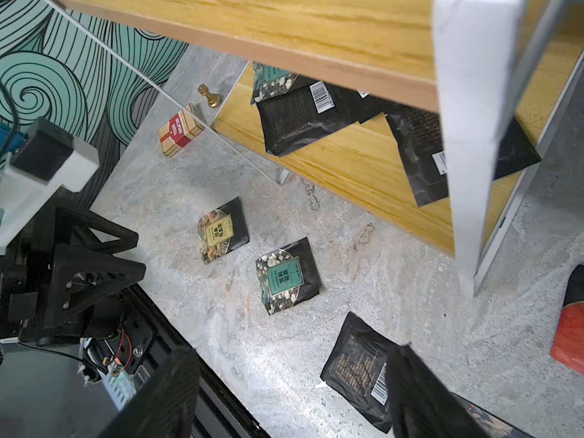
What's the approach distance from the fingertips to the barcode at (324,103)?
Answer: 8.7in.
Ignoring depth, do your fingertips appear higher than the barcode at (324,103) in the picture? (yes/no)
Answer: No.
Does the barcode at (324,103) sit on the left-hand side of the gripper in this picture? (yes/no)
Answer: no
